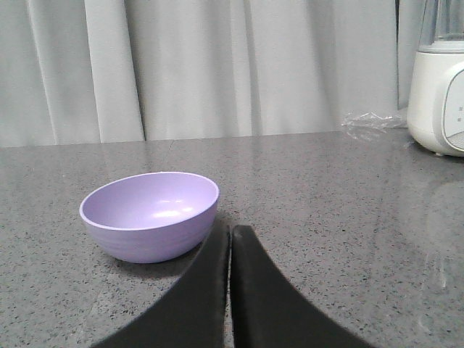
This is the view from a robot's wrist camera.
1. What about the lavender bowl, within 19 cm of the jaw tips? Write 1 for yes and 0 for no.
0
